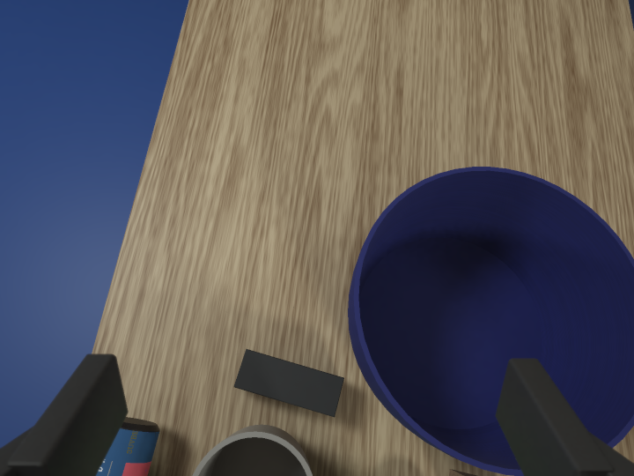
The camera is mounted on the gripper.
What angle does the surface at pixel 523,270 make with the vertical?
about 14°
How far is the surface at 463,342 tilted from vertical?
about 90°
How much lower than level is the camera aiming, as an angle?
about 70°
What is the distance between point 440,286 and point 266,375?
about 21.4 cm
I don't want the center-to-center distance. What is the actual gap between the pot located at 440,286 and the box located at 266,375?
about 1.8 cm
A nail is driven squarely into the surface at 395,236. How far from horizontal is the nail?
about 11°
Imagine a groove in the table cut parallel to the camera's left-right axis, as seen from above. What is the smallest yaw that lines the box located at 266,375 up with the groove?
about 16°
